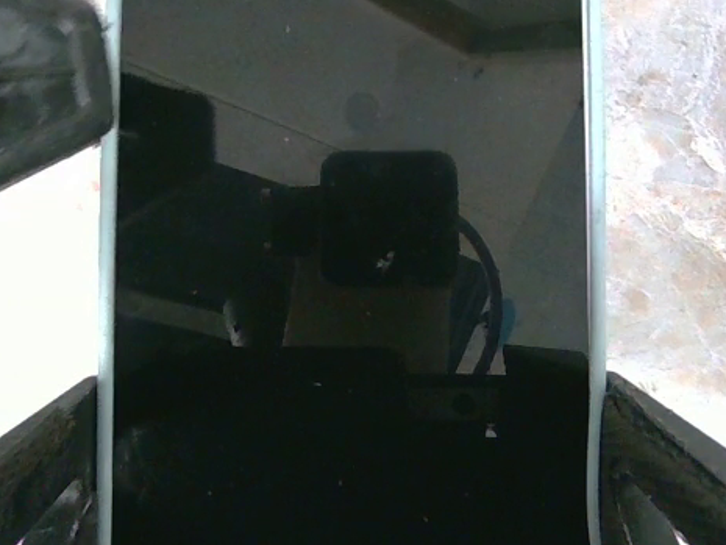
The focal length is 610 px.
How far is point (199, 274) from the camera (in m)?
0.089
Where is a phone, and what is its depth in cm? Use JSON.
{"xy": [355, 36], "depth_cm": 9.1}
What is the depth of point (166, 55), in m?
0.091
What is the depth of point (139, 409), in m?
0.088
